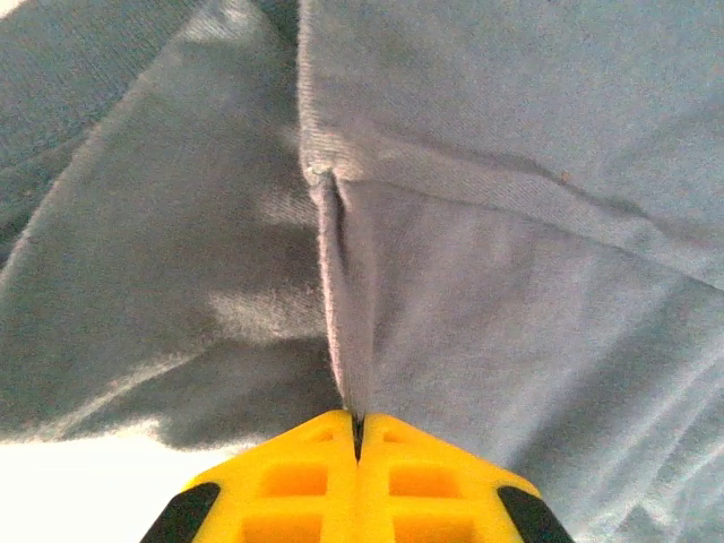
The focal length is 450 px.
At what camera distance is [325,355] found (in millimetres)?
114

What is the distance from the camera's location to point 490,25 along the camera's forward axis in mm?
112

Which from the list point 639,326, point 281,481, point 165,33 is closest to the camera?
point 281,481

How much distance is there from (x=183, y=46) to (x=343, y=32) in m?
0.034

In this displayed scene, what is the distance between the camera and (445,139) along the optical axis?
111 millimetres

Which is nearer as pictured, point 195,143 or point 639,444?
point 195,143

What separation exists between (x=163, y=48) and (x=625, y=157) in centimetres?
12.7

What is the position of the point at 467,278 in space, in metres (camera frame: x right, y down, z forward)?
(0.030, 0.001, 0.119)

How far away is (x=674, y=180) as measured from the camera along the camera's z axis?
13.7 centimetres

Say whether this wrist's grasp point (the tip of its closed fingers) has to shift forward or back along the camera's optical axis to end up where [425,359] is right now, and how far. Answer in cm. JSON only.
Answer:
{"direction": "forward", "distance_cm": 2.2}

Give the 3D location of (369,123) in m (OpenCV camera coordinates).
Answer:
(0.003, -0.035, 0.102)

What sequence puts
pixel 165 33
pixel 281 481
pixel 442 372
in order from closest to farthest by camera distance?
1. pixel 281 481
2. pixel 165 33
3. pixel 442 372

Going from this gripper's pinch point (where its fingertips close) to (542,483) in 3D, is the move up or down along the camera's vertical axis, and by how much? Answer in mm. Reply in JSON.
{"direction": "down", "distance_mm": 30}

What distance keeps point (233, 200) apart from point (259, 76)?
28 mm

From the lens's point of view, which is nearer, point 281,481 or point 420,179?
point 281,481

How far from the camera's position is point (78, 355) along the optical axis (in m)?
0.094

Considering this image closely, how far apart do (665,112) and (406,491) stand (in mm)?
134

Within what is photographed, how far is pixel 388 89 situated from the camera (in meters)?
0.104

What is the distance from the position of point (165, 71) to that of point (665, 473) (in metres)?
0.197

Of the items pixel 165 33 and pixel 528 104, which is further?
pixel 528 104

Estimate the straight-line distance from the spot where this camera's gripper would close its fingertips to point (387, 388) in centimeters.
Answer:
2.1

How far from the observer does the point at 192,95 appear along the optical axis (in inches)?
3.77

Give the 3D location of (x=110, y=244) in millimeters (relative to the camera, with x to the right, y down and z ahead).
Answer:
(-53, -7, 97)

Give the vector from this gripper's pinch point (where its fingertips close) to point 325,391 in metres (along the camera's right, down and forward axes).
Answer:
(-0.008, -0.004, 0.021)

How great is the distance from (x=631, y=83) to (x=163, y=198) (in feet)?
0.433

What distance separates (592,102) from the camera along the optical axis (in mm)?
125

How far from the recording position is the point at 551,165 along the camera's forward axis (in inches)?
4.82
